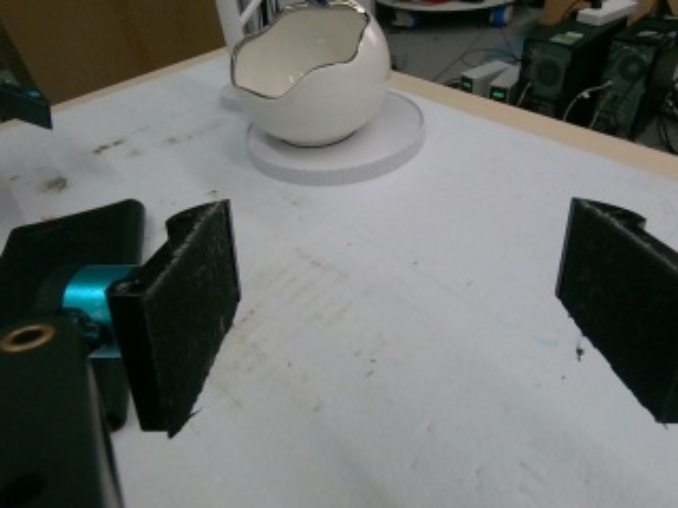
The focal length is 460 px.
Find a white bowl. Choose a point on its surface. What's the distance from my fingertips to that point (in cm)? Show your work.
Where the fingertips would meet: pixel (397, 288), depth ~ 11.2 cm
White bowl: pixel (297, 94), depth ~ 33.8 cm
Forward = object depth - fingertip depth = 33.8 - 11.2 = 22.6 cm
Right of the fingertips ~ -5.5 cm
Down from the fingertips ~ -12.7 cm
Straight-line distance = sqrt(forward**2 + right**2 + down**2) = sqrt(22.6**2 + (-5.5)**2 + (-12.7)**2) = 26.5 cm
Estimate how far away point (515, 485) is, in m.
0.19
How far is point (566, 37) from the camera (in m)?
1.39
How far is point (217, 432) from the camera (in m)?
0.22
